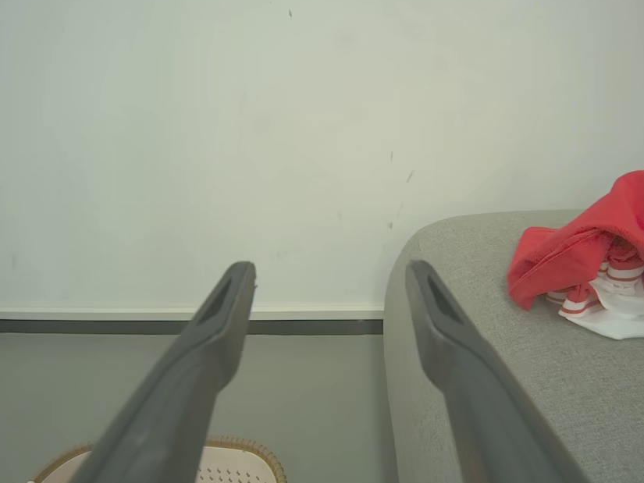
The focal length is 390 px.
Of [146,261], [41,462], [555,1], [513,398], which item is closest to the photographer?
[513,398]

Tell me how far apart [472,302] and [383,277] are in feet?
1.241

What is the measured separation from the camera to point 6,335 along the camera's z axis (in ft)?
2.867

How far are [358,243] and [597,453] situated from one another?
1.721 feet

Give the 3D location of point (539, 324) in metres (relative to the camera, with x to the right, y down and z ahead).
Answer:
(0.182, 0.069, 0.300)

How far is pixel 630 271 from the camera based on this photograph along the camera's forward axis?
0.264 metres

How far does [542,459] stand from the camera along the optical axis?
5.3cm

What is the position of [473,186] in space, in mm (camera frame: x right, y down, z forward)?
(260, -94, 639)

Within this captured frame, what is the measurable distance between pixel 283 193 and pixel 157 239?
0.268 m

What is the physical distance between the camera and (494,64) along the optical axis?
555 millimetres

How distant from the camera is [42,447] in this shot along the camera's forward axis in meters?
0.618

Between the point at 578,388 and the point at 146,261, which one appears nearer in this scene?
the point at 578,388

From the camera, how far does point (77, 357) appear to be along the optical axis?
0.798m

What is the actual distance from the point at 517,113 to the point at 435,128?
0.417 ft

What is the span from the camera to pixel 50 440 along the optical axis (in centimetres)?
62.9

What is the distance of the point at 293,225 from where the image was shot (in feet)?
2.300

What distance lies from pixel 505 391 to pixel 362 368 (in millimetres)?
693

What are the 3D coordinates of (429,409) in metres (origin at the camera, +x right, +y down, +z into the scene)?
(0.094, 0.146, 0.314)

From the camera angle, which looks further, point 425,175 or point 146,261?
point 146,261

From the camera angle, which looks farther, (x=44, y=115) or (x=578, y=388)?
(x=44, y=115)

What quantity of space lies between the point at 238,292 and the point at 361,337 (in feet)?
2.380

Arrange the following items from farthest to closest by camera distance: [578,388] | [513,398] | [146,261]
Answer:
[146,261], [578,388], [513,398]

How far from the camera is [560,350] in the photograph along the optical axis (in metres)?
0.272
